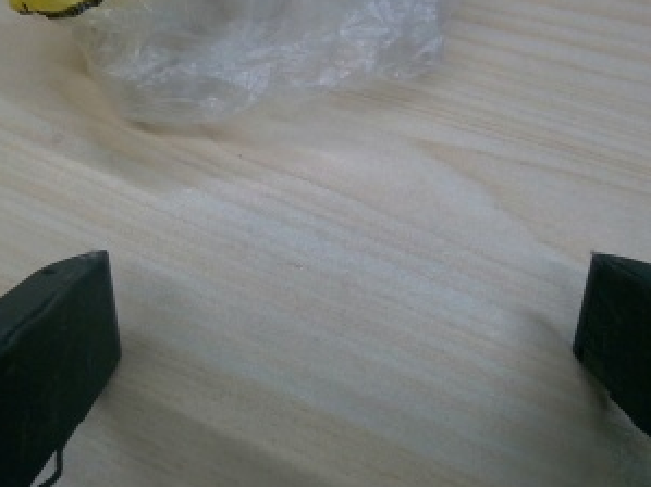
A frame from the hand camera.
Query: what is distance of the surface at x=168, y=255 to the camera
(Unit: centimetres)
Result: about 10.4 cm
Query: Is distance camera to the surface at x=64, y=135 smaller than 30 cm? Return a boolean.
Result: true
Query: Is the surface at x=299, y=161 more in the foreground than the surface at x=440, y=448? Return a boolean.
Result: false
